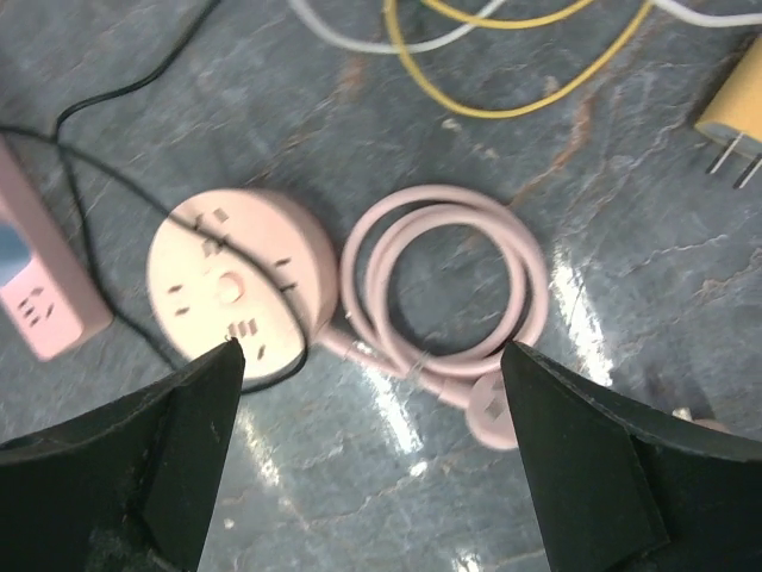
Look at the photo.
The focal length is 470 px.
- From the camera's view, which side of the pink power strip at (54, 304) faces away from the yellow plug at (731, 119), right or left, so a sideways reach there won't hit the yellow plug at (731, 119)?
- left
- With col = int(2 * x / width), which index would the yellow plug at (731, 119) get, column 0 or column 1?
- column 1
